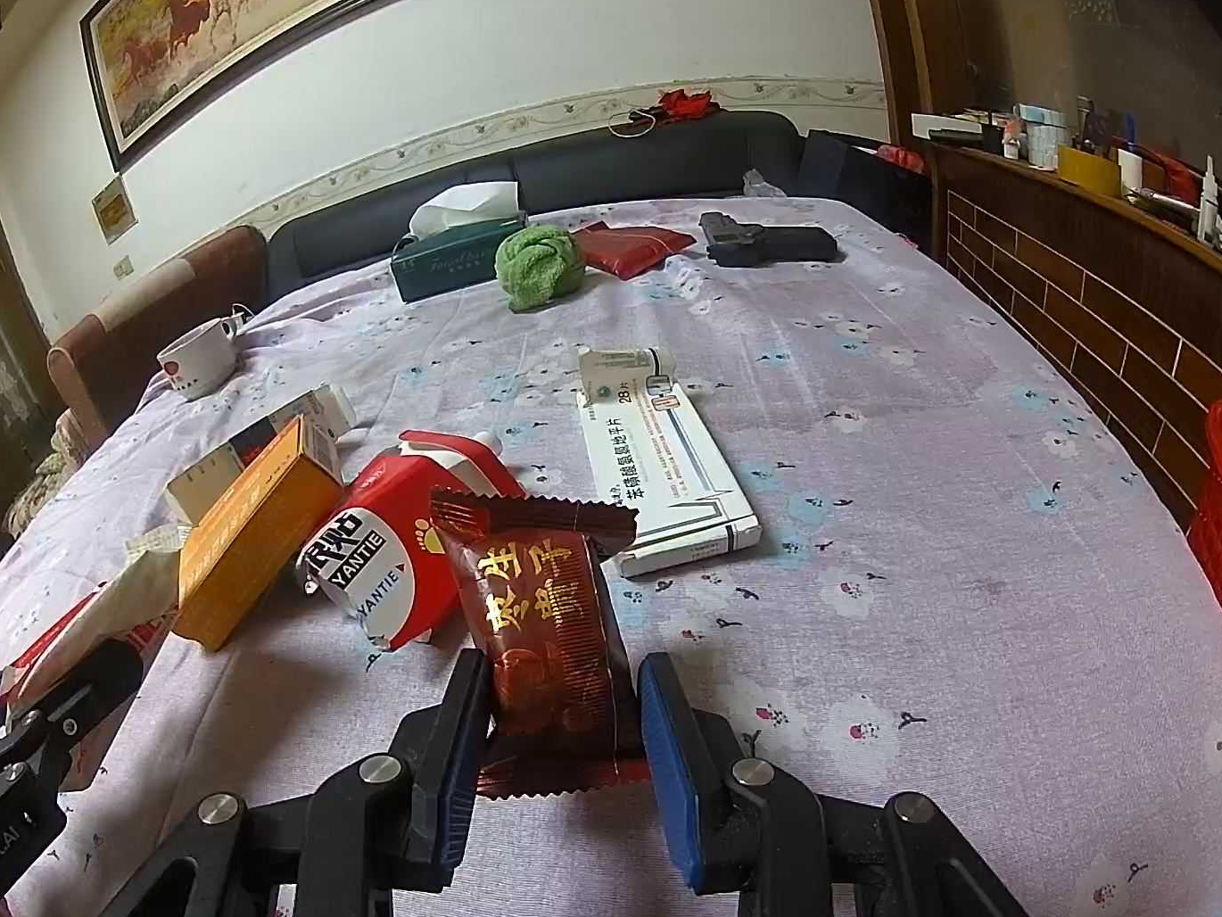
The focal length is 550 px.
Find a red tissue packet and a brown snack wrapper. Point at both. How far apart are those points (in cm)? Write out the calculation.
Red tissue packet: pixel (626, 251), depth ≈ 43.9 cm
Brown snack wrapper: pixel (527, 574), depth ≈ 11.8 cm
Difference in the image plane ≈ 26.0 cm
Depth difference = 43.9 - 11.8 = 32.1 cm
Distance = √(difference in the image plane² + depth difference²) = √(26.0² + 32.1²) = 41.3 cm
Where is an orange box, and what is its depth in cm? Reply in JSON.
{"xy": [284, 493], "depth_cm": 18.4}
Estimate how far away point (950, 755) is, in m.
0.11
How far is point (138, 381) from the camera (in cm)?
129.8
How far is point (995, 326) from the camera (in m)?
0.26
